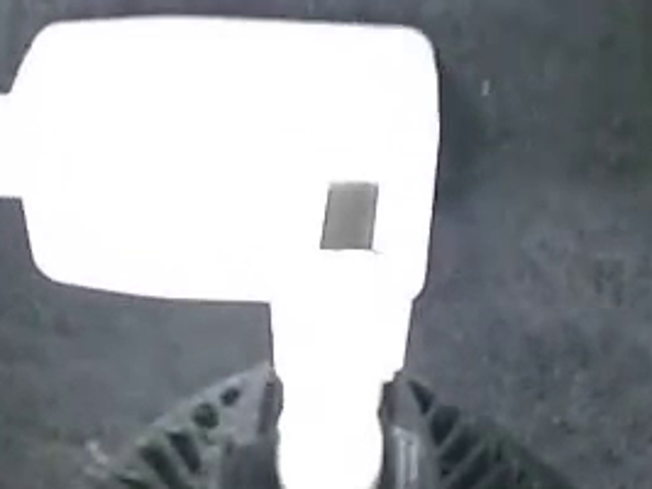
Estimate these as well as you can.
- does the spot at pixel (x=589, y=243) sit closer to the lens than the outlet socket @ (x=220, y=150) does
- no
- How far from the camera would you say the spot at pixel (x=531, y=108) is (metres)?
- 0.14 metres
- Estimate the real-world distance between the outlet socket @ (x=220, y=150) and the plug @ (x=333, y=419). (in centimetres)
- 3 centimetres
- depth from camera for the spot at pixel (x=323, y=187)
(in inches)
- 5 inches
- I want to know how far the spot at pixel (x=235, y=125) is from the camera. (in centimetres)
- 13 centimetres
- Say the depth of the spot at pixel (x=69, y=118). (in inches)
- 5 inches
